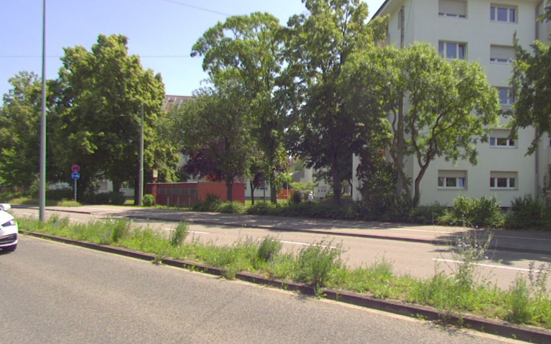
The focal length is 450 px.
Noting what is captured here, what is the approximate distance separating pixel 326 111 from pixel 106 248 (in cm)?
1355

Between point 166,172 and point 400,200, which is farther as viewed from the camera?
point 166,172

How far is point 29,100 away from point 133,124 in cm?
1760

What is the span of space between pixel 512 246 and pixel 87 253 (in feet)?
34.6

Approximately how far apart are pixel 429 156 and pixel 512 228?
8111 mm

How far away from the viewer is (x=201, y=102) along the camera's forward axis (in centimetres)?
3272

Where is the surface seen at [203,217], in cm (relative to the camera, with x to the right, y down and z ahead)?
(-370, 237, 2440)

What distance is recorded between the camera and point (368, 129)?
22149 millimetres

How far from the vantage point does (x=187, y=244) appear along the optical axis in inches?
403

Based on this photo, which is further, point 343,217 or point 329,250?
point 343,217

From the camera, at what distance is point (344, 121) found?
2531 centimetres

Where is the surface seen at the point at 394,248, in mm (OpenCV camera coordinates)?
(3144, 1963, 11479)

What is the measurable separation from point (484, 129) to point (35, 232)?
19753 mm

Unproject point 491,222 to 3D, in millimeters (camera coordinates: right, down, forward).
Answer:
(8394, 1910, 16513)

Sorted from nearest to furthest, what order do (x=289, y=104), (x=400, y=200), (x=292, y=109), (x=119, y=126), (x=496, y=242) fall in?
(x=496, y=242) → (x=400, y=200) → (x=289, y=104) → (x=292, y=109) → (x=119, y=126)

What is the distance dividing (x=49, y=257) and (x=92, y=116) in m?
39.4

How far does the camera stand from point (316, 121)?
876 inches

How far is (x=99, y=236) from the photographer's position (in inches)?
473

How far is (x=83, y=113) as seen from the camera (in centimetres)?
4603

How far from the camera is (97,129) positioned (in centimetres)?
4620

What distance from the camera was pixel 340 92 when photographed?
22.1 metres

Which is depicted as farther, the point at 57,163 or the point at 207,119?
the point at 57,163

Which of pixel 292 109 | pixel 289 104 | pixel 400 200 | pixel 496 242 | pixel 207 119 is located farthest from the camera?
pixel 207 119
